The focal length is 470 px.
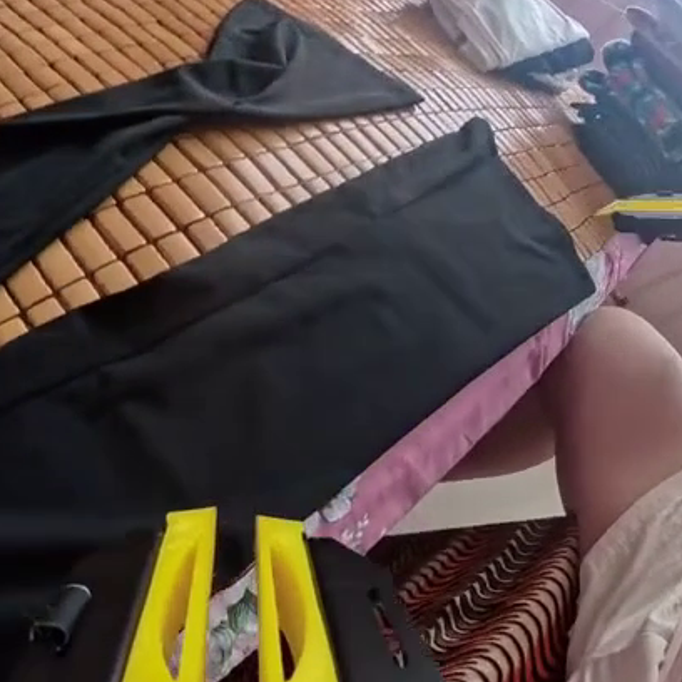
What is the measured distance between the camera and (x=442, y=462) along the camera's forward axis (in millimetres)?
377

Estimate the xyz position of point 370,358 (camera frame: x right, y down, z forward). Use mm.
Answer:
(21, 12, 342)

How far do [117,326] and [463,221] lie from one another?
1.169 feet

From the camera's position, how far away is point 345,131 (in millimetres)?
477

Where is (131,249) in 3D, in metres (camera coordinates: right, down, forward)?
(-0.132, -0.067, 0.297)

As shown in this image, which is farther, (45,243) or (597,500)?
(597,500)

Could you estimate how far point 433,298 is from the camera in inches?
15.95

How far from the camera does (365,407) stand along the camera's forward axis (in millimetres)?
323

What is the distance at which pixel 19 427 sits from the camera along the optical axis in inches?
8.30

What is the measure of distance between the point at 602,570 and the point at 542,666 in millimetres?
94

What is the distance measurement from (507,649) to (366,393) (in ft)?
0.757

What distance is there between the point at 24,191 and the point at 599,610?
52.9 centimetres

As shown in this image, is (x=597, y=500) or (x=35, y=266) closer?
(x=35, y=266)

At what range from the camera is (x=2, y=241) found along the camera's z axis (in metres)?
0.256

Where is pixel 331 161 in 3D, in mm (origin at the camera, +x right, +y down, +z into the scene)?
(-3, -167, 440)

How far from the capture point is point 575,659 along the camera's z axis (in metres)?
0.300

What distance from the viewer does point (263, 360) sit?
0.977 ft

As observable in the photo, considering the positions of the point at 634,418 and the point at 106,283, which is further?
the point at 634,418

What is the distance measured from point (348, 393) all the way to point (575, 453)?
0.299 meters

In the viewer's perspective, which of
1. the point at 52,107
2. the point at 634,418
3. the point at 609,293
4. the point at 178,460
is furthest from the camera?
the point at 609,293

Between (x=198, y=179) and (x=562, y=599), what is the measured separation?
45.0 centimetres

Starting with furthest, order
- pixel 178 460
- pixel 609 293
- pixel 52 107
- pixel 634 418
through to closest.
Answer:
pixel 609 293 → pixel 634 418 → pixel 52 107 → pixel 178 460

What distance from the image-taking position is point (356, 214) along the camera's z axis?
408 mm
